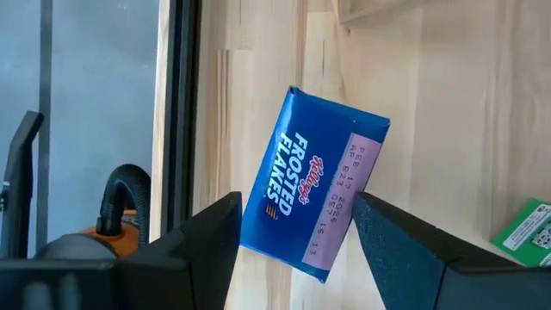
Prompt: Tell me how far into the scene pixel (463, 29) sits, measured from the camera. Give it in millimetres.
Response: Approximately 200 mm

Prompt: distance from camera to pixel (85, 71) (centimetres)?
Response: Approximately 132.3 cm

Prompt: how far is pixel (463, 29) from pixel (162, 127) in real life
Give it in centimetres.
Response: Approximately 25.1 cm

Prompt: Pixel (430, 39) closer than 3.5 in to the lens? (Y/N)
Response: N

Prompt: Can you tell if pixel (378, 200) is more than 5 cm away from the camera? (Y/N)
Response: Y

